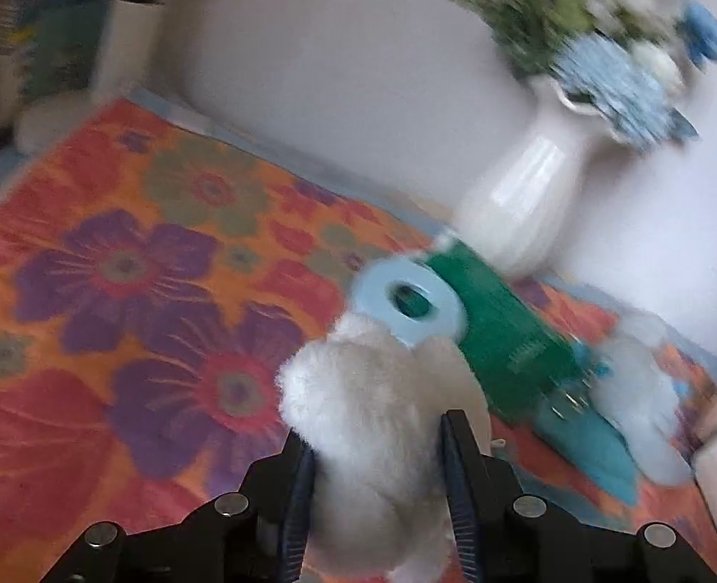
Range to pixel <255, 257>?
254 millimeters
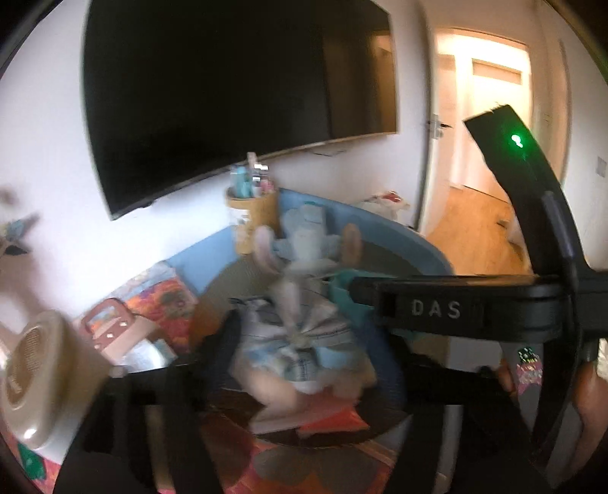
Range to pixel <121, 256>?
348 millimeters
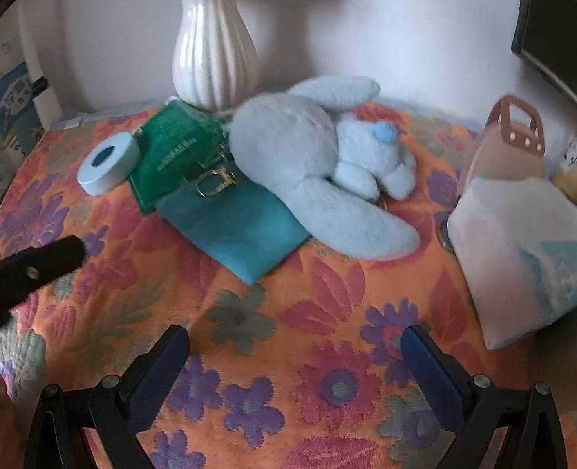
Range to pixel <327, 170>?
148 millimeters
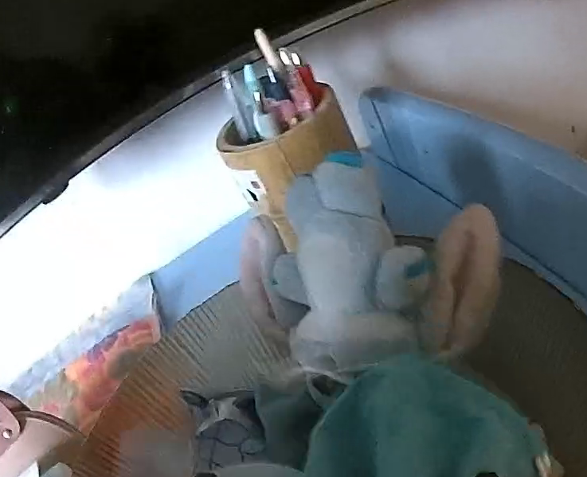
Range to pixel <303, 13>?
363 millimeters
